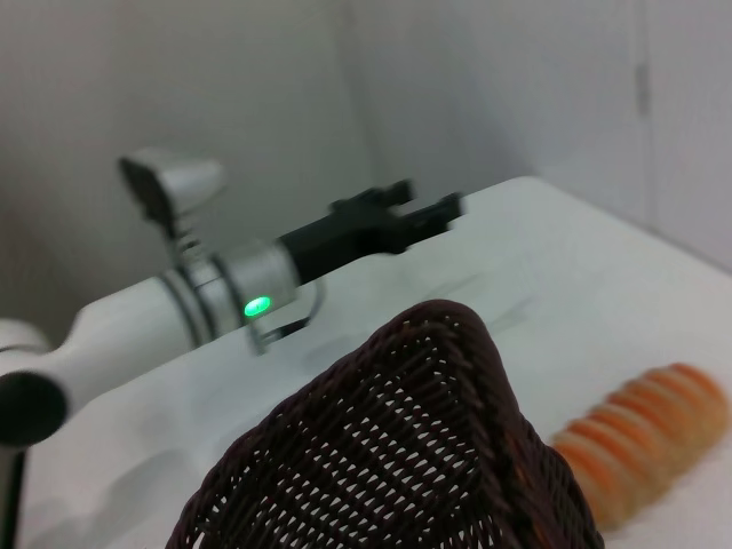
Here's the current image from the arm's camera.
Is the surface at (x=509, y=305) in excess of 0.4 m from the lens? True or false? true
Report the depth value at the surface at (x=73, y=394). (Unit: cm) approximately 40.3 cm
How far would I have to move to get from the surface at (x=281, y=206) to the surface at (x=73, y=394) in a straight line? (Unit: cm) approximately 71.6 cm
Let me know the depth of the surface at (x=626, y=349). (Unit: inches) approximately 20.2 in
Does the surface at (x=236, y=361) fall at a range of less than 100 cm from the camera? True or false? true
